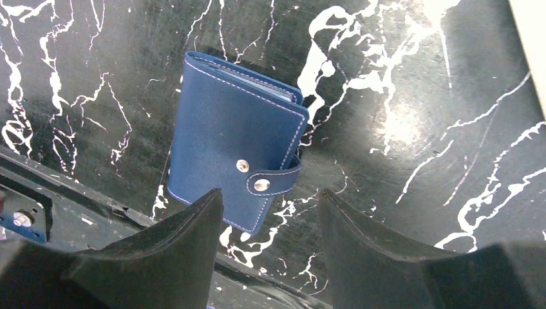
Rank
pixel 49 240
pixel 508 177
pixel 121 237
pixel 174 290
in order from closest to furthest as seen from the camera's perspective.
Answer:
pixel 174 290, pixel 508 177, pixel 121 237, pixel 49 240

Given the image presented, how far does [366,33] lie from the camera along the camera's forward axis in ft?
0.472

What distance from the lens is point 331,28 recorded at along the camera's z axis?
0.480 ft

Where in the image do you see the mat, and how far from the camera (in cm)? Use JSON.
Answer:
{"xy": [399, 96], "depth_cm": 15.6}

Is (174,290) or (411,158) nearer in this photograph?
(174,290)

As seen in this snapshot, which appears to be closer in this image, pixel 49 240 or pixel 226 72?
pixel 226 72

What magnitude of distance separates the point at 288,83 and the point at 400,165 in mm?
87

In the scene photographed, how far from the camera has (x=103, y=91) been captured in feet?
0.640

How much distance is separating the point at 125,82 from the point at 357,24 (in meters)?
0.151

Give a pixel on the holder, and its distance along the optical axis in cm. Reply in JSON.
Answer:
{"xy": [235, 145], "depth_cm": 17.1}

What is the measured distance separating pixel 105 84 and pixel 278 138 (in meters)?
0.129

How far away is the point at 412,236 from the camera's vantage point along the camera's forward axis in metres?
0.201

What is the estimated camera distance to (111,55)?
180mm

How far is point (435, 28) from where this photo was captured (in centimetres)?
13.6

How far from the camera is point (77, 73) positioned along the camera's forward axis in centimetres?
19.2

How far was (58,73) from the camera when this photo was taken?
195 millimetres

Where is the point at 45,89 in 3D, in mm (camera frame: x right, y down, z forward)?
(-169, -51, 205)

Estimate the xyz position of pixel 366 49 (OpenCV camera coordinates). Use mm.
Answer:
(49, -57, 148)

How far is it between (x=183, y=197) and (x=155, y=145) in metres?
0.045
